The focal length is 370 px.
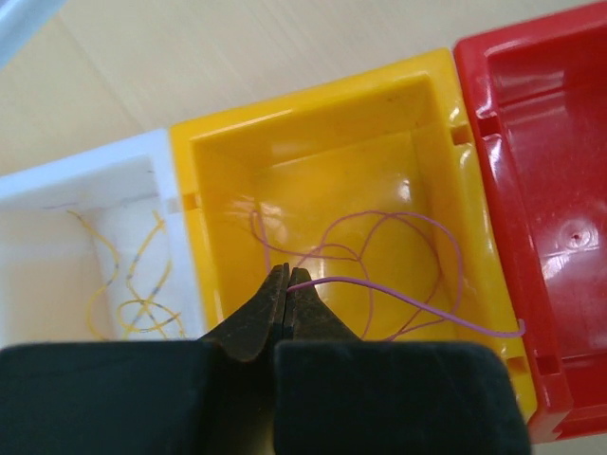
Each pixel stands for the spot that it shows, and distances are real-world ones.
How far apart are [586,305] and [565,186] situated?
6.5 cm

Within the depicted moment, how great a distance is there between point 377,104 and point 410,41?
87mm

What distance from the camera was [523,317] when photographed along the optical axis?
0.133 m

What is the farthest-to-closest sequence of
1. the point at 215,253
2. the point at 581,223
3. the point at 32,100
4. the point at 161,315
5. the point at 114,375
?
1. the point at 32,100
2. the point at 161,315
3. the point at 581,223
4. the point at 215,253
5. the point at 114,375

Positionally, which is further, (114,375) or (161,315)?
(161,315)

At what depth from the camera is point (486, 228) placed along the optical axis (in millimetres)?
137

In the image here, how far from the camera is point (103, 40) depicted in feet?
0.833

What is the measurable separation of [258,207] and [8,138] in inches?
7.97

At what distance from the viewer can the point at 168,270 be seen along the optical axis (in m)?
0.241

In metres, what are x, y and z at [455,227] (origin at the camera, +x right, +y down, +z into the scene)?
(0.062, -0.002, 0.155)

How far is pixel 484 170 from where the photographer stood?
0.137 m

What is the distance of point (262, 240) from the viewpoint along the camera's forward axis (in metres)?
0.223

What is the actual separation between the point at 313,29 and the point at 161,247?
16.8 cm

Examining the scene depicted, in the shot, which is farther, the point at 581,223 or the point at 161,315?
the point at 161,315

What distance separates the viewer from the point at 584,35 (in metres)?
0.134

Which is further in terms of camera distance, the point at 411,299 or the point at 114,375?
the point at 411,299

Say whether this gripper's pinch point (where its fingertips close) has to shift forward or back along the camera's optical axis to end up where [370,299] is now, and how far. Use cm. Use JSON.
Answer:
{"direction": "forward", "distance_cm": 6.8}

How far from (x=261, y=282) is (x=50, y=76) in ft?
0.713

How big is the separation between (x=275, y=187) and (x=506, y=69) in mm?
132

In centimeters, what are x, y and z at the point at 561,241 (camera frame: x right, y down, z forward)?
(13.8, 0.5, 19.9)

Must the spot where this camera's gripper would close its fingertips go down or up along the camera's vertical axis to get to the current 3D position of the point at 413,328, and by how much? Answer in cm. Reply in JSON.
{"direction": "down", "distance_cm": 3.9}

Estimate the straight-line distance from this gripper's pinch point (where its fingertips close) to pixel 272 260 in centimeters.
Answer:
8.0

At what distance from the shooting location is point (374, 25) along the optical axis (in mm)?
219

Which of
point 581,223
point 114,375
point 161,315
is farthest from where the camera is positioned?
point 161,315

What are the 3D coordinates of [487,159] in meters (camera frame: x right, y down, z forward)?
(0.067, -0.027, 0.136)

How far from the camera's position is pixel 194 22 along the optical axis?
0.241 meters

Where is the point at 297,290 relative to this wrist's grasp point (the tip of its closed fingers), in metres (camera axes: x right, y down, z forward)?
(0.003, 0.001, -0.036)
